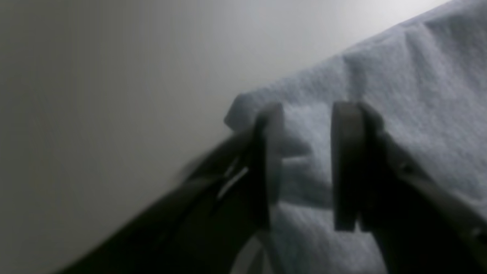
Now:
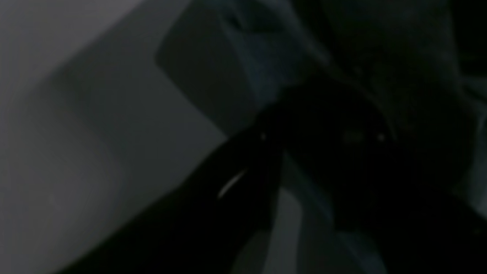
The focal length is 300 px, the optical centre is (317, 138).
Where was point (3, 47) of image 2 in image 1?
[107, 203]
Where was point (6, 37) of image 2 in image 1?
[109, 197]
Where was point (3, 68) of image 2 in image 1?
[106, 218]
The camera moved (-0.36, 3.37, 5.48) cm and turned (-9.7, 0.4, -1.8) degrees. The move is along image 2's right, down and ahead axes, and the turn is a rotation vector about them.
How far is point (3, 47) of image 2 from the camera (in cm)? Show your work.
In image 1: (107, 203)
Lens distortion: too large to triangulate
Depth by eye ≈ 9.5 cm
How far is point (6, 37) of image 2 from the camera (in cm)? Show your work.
In image 1: (109, 197)
Lens distortion: too large to triangulate
Depth by eye ≈ 9.6 cm
